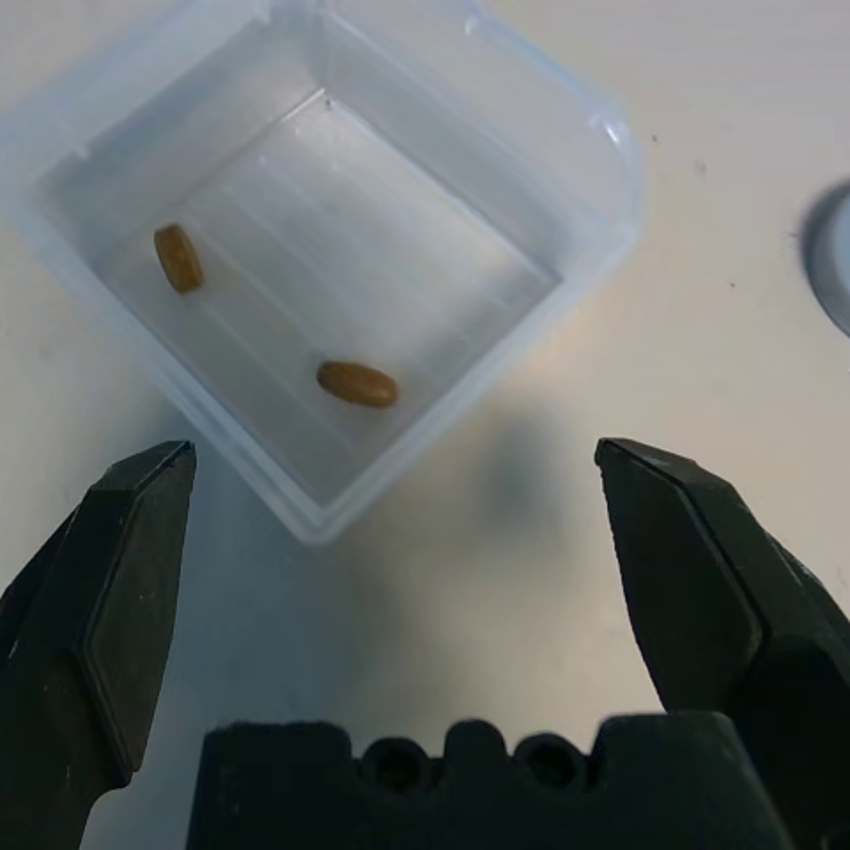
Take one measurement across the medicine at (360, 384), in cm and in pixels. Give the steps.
True span ≈ 2.0 cm
Edges: (318, 376), (398, 392)
Span in pixels = √((398 − 318)² + (392 − 376)²) = 82 px
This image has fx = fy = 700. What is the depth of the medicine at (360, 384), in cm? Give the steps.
Distance from the camera = focal length × true span / span in pixels = 700 × 2.0 / 82 = 17.1 cm
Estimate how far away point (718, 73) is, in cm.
21.0
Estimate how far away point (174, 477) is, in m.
0.114
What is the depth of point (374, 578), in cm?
16.4
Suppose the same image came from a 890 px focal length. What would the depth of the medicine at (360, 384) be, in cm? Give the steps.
Distance from the camera = focal length × true span / span in pixels = 890 × 2.0 / 82 = 21.7 cm
